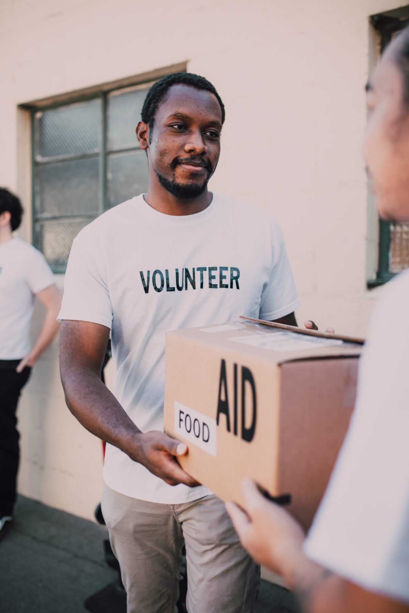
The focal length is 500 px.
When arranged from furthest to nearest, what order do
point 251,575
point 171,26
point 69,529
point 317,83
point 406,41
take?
1. point 69,529
2. point 171,26
3. point 317,83
4. point 251,575
5. point 406,41

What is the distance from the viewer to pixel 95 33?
306cm

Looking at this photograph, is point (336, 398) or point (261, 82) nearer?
point (336, 398)

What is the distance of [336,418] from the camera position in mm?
849

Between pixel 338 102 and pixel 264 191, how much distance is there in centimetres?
52

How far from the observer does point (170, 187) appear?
1.65m

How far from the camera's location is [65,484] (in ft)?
11.5

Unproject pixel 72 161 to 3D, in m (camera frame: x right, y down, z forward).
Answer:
(-0.93, -1.02, 3.54)

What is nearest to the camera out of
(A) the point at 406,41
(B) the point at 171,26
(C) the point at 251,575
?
(A) the point at 406,41

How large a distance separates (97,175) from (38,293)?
89cm

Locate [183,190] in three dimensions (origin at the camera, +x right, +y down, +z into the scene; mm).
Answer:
(-68, -379, 1639)

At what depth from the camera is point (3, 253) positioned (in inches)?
126

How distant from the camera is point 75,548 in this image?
3084 mm

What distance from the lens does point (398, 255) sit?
2264 millimetres

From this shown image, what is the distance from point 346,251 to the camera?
7.44 ft

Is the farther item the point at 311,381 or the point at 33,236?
the point at 33,236

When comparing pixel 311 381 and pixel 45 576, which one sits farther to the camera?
pixel 45 576

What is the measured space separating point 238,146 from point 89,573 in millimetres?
2466

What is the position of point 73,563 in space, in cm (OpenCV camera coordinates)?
(-76, 150, 294)

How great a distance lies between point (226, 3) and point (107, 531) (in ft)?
10.3

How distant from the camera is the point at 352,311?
2.27 metres

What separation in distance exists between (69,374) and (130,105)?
2215 millimetres

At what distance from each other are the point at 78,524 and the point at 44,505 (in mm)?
431
